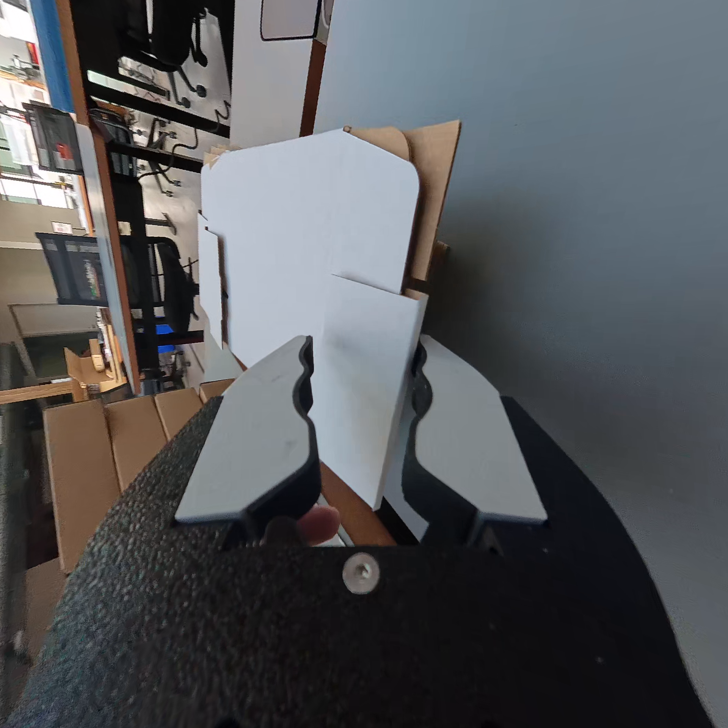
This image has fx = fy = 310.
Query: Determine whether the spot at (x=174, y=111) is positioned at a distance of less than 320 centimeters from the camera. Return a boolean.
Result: True
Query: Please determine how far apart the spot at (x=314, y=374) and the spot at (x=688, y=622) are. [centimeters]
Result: 17.6 centimeters.
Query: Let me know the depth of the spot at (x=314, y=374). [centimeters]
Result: 15.2 centimeters.
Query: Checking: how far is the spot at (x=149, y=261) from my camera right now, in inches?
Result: 55.6 inches.
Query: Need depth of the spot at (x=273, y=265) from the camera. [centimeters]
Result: 18.3 centimeters.
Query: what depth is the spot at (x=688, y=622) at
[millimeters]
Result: 114 millimeters.
